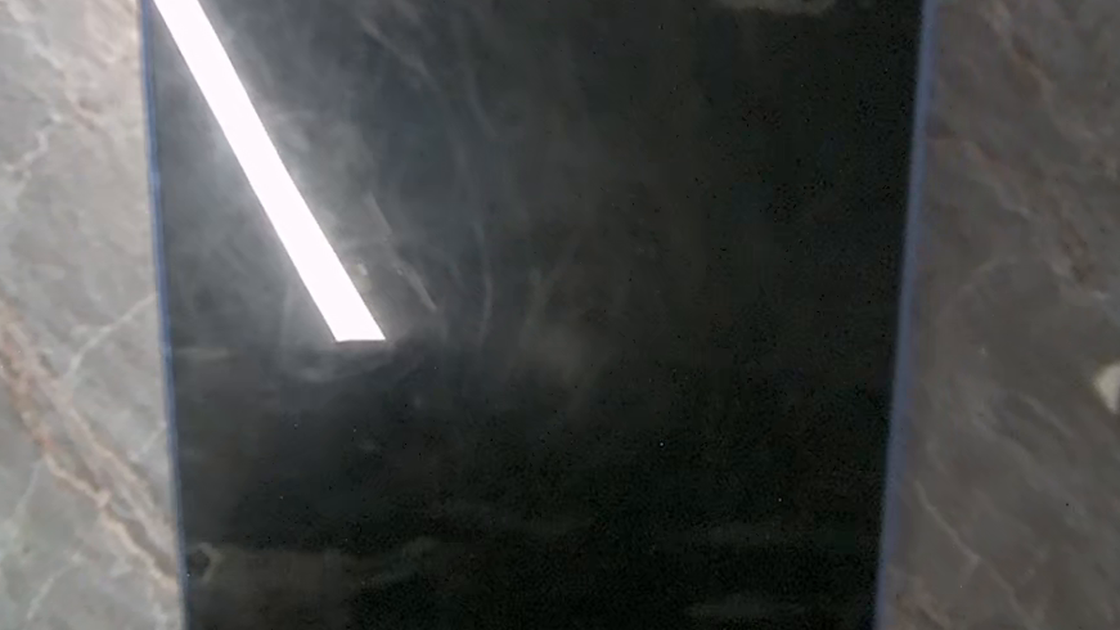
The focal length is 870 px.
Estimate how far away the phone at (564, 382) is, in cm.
8.5
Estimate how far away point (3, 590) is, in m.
0.107
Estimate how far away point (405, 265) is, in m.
0.083
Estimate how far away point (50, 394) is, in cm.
10.1
